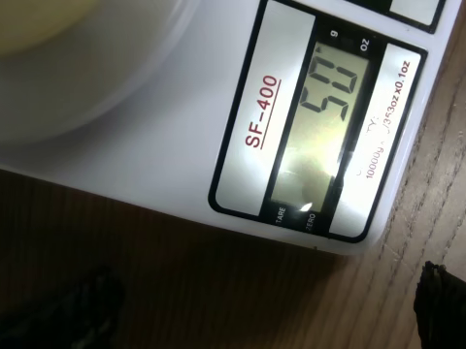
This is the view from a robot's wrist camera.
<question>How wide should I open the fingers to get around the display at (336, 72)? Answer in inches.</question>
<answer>0.7 in</answer>
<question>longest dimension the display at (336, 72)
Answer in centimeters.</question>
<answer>5.2 cm</answer>
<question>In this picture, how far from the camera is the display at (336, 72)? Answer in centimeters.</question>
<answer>10.0 cm</answer>
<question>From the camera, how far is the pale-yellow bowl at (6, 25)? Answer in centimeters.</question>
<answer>7.4 cm</answer>
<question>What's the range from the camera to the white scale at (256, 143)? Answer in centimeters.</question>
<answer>9.9 cm</answer>
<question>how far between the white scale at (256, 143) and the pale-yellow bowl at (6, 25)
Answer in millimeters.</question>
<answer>68 mm</answer>
